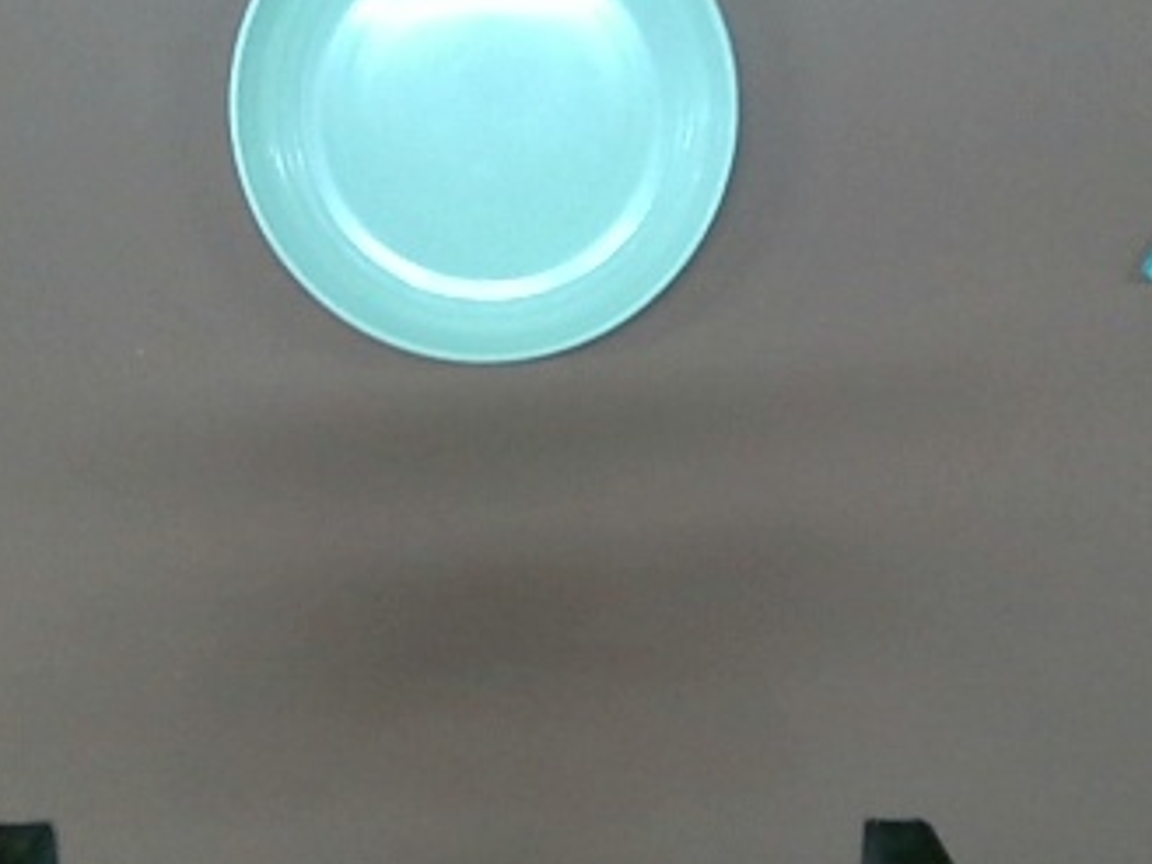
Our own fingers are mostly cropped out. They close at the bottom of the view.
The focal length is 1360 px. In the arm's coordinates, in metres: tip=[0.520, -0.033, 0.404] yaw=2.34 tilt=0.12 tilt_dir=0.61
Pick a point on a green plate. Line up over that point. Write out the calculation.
Green plate: at (484, 110)
Going straight down, the gripper lands at: (543, 291)
Gap right in the image: about -0.022 m
Gap up in the image: about 0.073 m
Image right, in the arm's axes = (cos(yaw), sin(yaw)) = (cos(2.34), sin(2.34)) = (-0.696, 0.718)
Image up, in the arm's axes = (-sin(yaw), cos(yaw)) = (-0.718, -0.696)
Move = gap right * image right + gap up * image up = -0.022 * (-0.696, 0.718) + 0.073 * (-0.718, -0.696) = (-0.037, -0.067) m
New position = tip + move = (0.520, -0.033) + (-0.037, -0.067) = (0.483, -0.100) m
Distance to move = sqrt((-0.037)^2 + (-0.067)^2) = 0.077 m
Lined up to begin with (within 0.02 m)? 0.077 >= 0.02, so no
